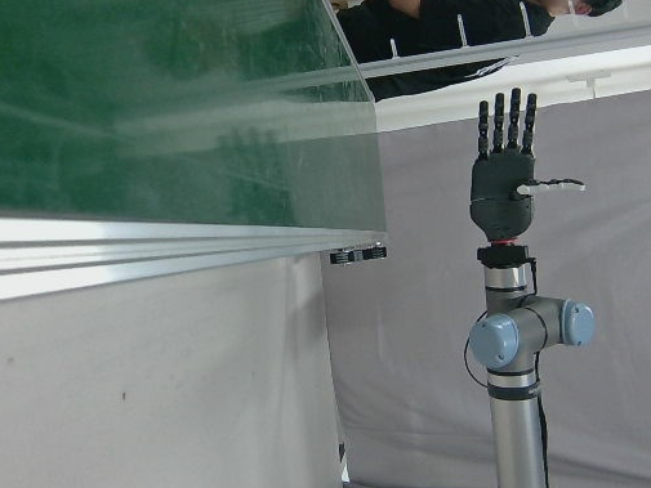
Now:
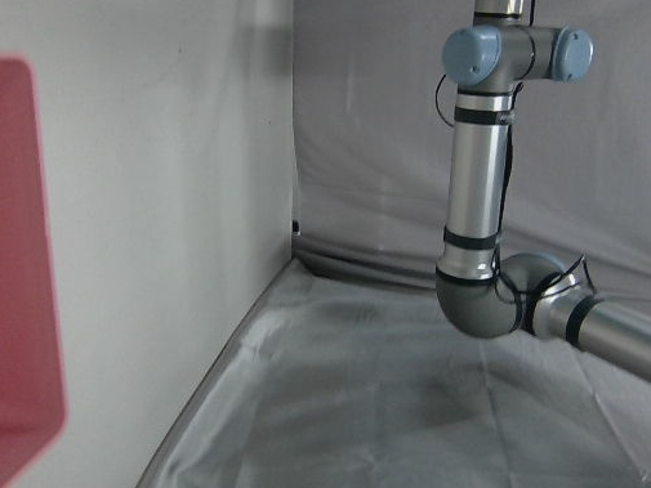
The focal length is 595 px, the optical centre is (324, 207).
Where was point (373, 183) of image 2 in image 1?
[413, 423]
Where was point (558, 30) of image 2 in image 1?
[561, 302]
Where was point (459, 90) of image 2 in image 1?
[489, 370]
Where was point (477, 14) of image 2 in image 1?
[488, 289]
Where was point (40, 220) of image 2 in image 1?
out of view
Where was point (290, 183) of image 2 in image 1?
[335, 431]
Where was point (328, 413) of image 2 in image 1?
out of view
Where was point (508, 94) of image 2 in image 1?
[532, 370]
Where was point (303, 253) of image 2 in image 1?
out of view
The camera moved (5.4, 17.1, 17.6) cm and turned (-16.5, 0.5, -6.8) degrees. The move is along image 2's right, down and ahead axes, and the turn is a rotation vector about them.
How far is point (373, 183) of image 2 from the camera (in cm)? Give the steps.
Match in image 1: (413, 423)
Lens distortion: small
With the camera's turn undone = (413, 423) rotated by (16.5, -0.5, 6.8) degrees = (388, 251)
Shift in y = 251 - 183 = 68 px
Pixels from centre = 251 - 207 = 44 px
Depth = (focal length × move down - pixels from centre × move ahead) / shift = (595 × 17.1 - 44 × 17.6) / 68 = (10174.5 - 774.4) / 68 = 9400.1 / 68 = 138.2 cm
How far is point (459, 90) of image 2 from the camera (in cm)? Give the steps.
Match in image 1: (489, 370)
Lens distortion: small
With the camera's turn undone = (489, 370) rotated by (16.5, -0.5, 6.8) degrees = (467, 212)
Shift in y = 212 - 90 = 122 px
Pixels from centre = 212 - 207 = 5 px
Depth = (focal length × move down - pixels from centre × move ahead) / shift = (595 × 17.1 - 5 × 17.6) / 122 = (10174.5 - 88) / 122 = 10086.5 / 122 = 82.7 cm
